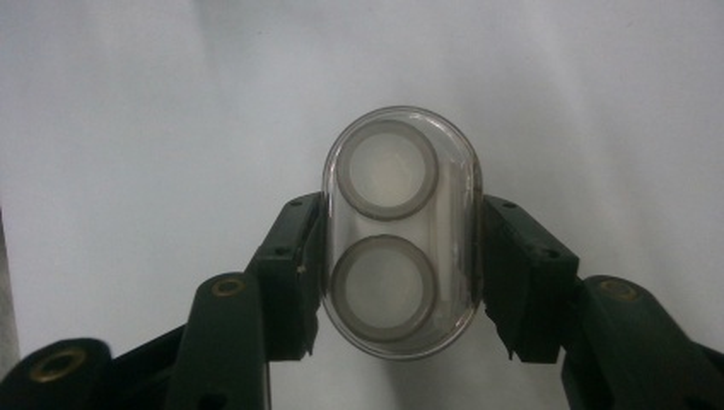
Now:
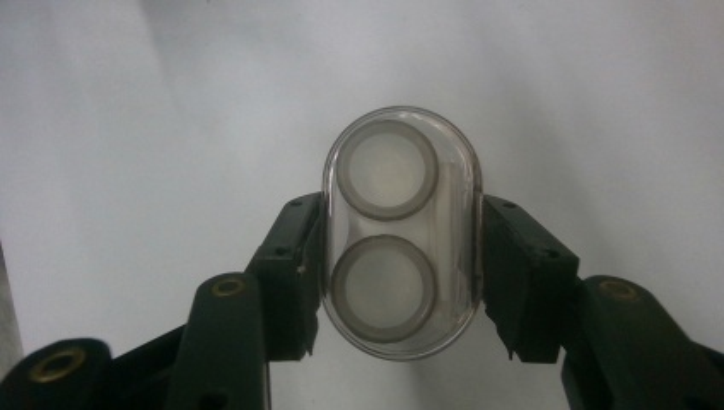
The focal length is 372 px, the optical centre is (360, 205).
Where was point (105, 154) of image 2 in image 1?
[130, 147]
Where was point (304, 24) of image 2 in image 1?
[375, 23]
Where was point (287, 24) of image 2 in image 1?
[355, 21]
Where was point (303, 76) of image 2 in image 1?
[368, 82]
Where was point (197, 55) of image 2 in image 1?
[248, 44]
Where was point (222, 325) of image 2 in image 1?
on the gripper
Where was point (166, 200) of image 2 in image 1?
[197, 209]
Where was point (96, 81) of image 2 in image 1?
[128, 61]
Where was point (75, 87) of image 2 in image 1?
[104, 66]
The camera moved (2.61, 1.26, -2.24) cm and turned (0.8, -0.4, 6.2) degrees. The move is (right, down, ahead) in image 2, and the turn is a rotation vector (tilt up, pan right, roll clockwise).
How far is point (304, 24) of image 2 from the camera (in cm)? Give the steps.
In image 1: (375, 23)
Lens distortion: small
Without the rotation = (375, 23) rotated by (-0.8, 0.4, -6.2) degrees = (358, 29)
Disparity in x = 358 − 304 = 54 px
Pixels from centre = 358 − 360 = -2 px
Depth = (focal length × move right − pixels from centre × move ahead) ÷ disparity = (372 × 2.61 − (-2) × (-2.24)) ÷ 54 = (970.92 − 4.48) ÷ 54 = 966.44 ÷ 54 = 17.9 cm
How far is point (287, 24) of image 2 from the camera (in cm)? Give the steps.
In image 1: (355, 21)
Lens distortion: small
Without the rotation = (355, 21) rotated by (-0.8, 0.4, -6.2) degrees = (338, 29)
Disparity in x = 338 − 287 = 51 px
Pixels from centre = 338 − 360 = -22 px
Depth = (focal length × move right − pixels from centre × move ahead) ÷ disparity = (372 × 2.61 − (-22) × (-2.24)) ÷ 51 = (970.92 − 49.28) ÷ 51 = 921.64 ÷ 51 = 18.1 cm
